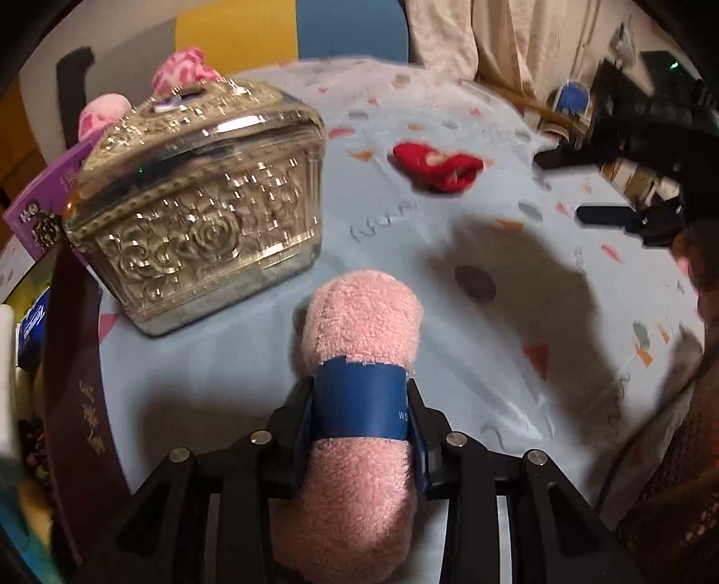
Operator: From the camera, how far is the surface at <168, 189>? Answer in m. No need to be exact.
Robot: 0.07
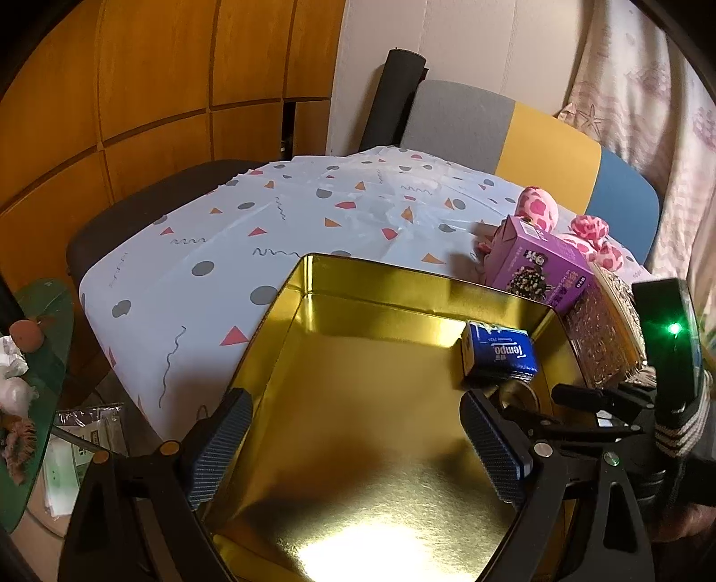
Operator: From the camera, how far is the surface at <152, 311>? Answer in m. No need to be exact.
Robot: 0.25
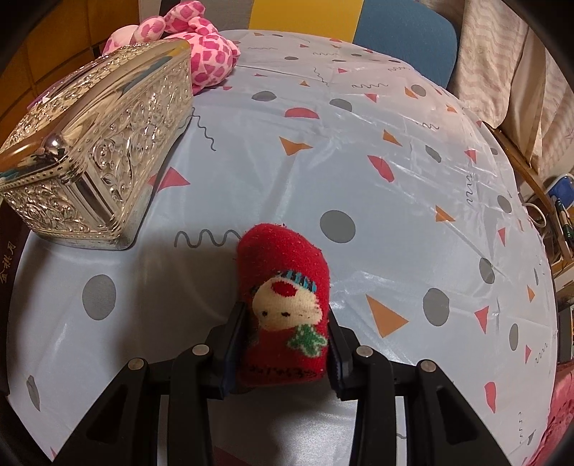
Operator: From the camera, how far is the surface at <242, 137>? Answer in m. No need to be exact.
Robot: 0.20
